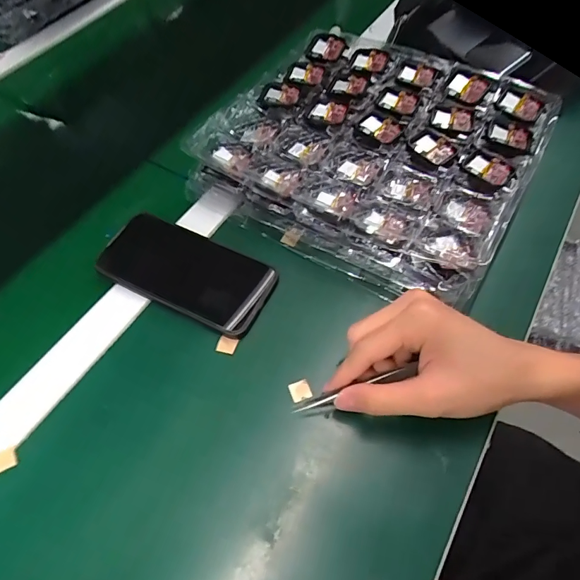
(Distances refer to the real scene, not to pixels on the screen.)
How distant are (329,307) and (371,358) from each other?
0.358 ft

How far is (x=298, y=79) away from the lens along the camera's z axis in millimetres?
475

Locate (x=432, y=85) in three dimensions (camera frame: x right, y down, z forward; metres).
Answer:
(0.146, -0.209, 0.436)

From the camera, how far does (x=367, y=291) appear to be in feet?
1.259

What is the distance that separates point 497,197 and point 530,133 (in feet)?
0.298

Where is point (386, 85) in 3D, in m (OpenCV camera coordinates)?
(0.101, -0.215, 0.447)

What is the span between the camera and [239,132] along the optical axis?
1.412ft

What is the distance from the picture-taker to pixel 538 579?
0.409 meters

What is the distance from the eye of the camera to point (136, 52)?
928 millimetres

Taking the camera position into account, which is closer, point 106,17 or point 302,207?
point 302,207

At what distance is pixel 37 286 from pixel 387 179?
2.121 ft

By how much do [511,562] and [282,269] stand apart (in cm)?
36.7

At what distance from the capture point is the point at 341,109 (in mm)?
432

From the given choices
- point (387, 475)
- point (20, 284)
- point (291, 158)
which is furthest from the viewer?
point (20, 284)

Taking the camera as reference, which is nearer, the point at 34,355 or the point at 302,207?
the point at 302,207

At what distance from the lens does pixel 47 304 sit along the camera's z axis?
75.5 cm

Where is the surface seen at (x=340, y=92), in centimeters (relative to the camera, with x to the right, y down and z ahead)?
(5.3, -20.7, 44.8)

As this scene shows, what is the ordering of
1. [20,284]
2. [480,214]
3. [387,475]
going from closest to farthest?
[387,475] → [480,214] → [20,284]

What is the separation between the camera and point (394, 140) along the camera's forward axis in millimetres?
405

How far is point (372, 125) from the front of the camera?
415 mm

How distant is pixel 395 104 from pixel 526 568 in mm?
475

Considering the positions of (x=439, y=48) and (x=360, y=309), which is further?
(x=439, y=48)

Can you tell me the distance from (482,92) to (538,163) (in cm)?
10.1
